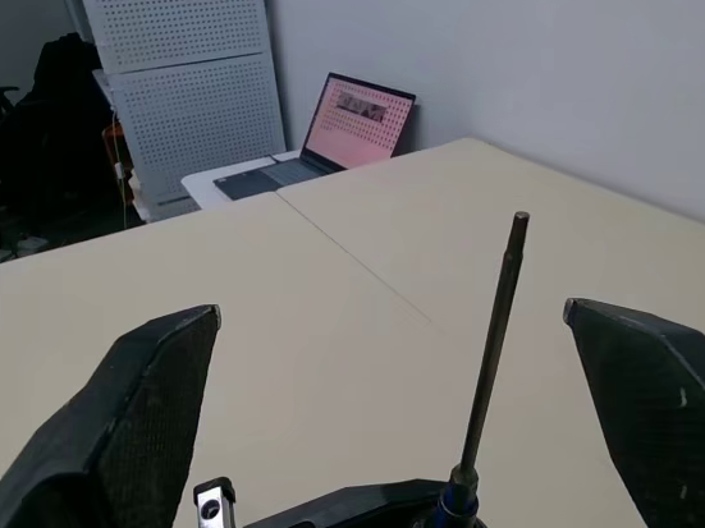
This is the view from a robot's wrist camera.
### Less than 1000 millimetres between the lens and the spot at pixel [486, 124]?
Yes

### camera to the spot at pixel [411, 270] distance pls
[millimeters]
538 millimetres

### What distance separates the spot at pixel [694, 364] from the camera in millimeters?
69 millimetres

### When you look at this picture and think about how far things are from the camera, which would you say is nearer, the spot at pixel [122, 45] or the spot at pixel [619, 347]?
The spot at pixel [619, 347]

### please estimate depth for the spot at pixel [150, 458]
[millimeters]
68 millimetres

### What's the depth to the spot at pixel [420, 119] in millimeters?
979 millimetres

